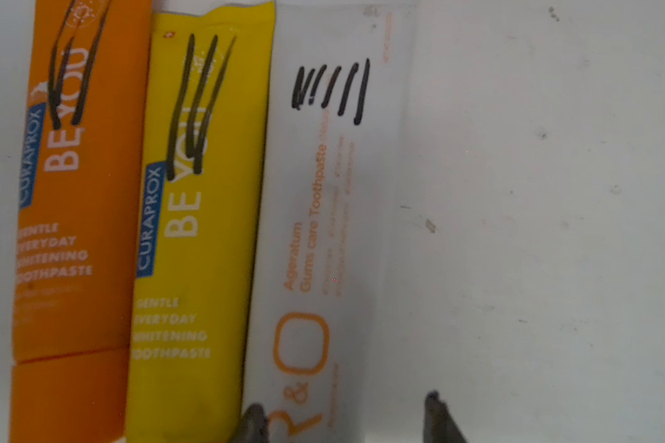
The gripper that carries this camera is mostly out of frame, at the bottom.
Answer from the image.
Please give the horizontal and the vertical move that line up the jaws with the white tube at (325, 216).
Left: 0.004 meters and up: 0.026 meters
What forward advance puts the fingertips level with the white tube at (325, 216)?
Approx. 0.041 meters
